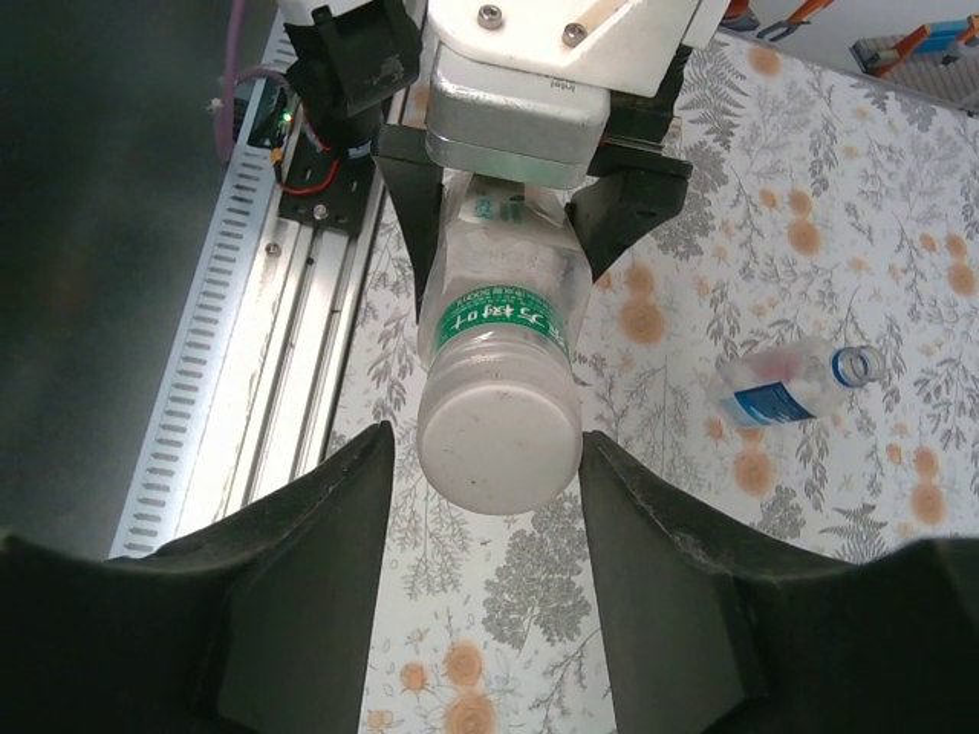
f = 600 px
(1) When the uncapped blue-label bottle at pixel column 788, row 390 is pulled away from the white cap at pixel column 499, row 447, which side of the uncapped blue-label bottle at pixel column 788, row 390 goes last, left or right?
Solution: Left
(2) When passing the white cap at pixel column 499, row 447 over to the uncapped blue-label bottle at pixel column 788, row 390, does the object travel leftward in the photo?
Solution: No
